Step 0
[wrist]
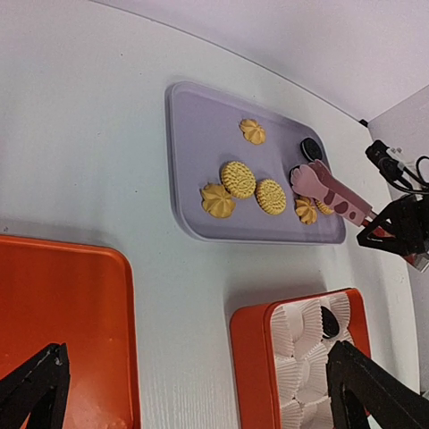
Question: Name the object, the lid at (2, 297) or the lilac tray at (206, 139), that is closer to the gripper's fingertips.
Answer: lid

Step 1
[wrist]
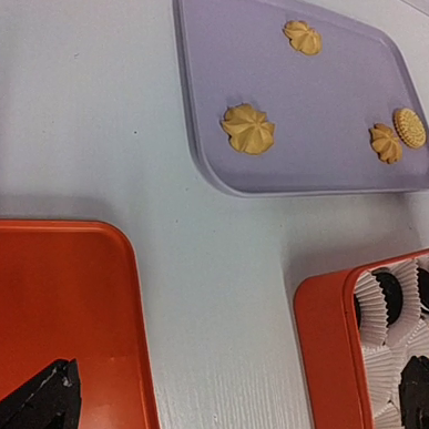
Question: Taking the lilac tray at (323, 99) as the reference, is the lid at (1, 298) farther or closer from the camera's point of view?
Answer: closer

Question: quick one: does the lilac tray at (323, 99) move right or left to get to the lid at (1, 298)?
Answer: left

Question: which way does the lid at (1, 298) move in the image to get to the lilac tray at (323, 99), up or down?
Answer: up

